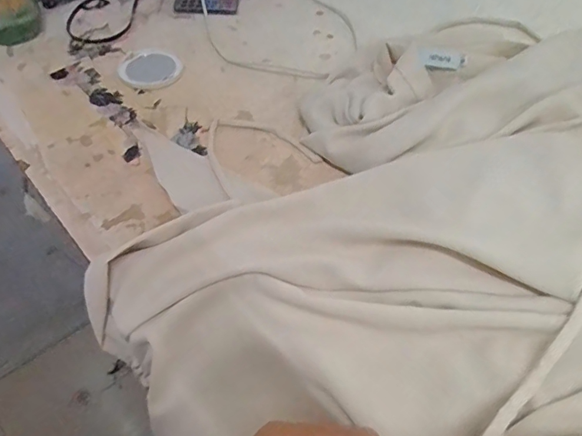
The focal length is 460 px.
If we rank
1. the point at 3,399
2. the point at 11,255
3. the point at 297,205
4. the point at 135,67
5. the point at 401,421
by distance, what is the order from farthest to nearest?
the point at 3,399 > the point at 11,255 > the point at 135,67 > the point at 297,205 > the point at 401,421

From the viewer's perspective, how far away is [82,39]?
1.839 feet

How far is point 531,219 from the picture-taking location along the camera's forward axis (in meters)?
0.331

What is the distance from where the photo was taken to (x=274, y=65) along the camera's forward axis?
0.548m

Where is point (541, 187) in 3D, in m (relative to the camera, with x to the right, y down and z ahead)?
(0.187, -0.022, 0.347)

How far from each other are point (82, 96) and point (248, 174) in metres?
0.227

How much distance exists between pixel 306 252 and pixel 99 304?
6.61 inches

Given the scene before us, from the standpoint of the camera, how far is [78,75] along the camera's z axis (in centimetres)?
52.3

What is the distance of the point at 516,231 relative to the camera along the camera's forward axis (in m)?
0.329

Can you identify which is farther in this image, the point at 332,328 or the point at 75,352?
the point at 75,352

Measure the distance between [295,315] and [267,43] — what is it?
1.256 ft

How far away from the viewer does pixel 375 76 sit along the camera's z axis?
501 millimetres

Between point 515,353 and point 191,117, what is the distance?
1.213 feet

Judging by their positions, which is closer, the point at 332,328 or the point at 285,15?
the point at 332,328

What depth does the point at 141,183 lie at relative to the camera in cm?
43.0

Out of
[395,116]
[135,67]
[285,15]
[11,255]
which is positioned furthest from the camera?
[11,255]

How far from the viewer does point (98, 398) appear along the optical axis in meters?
1.034

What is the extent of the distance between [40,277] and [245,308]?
32.53 inches

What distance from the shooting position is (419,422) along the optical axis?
0.287 meters

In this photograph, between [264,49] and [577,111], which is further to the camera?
[264,49]

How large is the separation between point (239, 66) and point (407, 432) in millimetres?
431

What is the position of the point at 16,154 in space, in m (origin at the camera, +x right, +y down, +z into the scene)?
(-0.272, -0.063, 0.444)

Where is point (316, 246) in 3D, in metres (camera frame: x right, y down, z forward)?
(0.019, 0.022, 0.351)
